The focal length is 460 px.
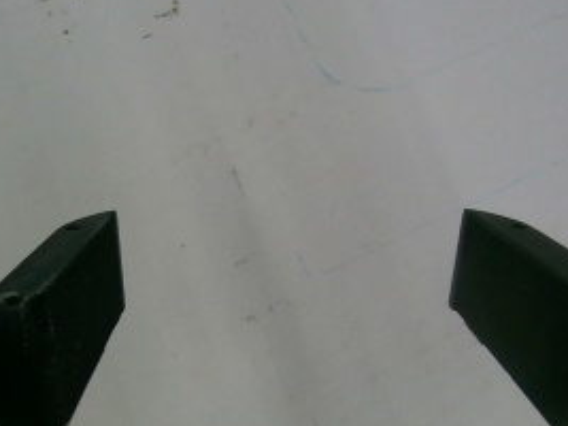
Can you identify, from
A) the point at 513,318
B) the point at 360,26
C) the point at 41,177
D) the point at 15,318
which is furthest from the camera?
the point at 360,26

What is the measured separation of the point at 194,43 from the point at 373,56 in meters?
0.09

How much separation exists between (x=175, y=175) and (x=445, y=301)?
14.9 centimetres

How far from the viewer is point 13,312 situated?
0.197 ft

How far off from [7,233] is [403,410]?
0.690 feet

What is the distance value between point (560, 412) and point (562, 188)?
0.687 feet

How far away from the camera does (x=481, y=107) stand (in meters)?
0.25

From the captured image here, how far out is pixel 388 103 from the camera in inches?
9.74

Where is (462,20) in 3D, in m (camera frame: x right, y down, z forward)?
(0.097, -0.105, 0.259)

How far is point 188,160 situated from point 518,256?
0.566 ft

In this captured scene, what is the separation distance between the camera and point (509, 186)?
9.88 inches

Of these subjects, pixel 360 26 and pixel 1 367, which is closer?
pixel 1 367

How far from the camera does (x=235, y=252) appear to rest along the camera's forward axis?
227 mm

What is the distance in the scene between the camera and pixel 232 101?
0.774ft

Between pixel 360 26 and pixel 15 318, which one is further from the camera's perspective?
pixel 360 26

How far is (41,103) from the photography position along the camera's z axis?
223 millimetres

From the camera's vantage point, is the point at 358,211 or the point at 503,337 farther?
the point at 358,211

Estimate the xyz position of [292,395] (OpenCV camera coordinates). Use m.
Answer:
(0.004, 0.087, 0.223)

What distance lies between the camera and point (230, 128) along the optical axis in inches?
9.22

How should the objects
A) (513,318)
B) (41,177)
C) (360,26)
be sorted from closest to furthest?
(513,318) → (41,177) → (360,26)

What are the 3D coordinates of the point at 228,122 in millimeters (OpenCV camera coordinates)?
(-29, -46, 234)

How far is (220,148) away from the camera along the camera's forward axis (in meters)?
0.23

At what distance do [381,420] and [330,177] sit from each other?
12.1cm
